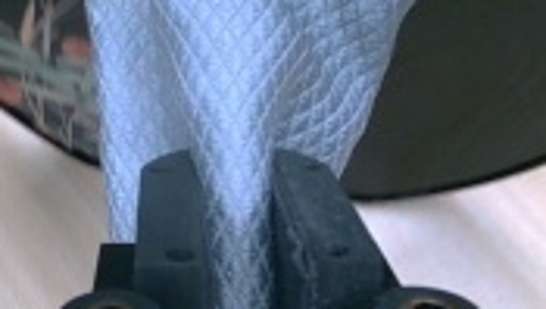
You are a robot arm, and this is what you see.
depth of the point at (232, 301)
3.4 inches
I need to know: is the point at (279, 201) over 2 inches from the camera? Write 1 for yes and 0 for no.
1
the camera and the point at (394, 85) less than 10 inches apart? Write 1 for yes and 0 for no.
1
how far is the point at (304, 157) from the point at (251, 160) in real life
0.4 inches
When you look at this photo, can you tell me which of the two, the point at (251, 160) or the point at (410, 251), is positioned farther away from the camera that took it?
the point at (410, 251)
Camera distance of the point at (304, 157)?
3.8 inches
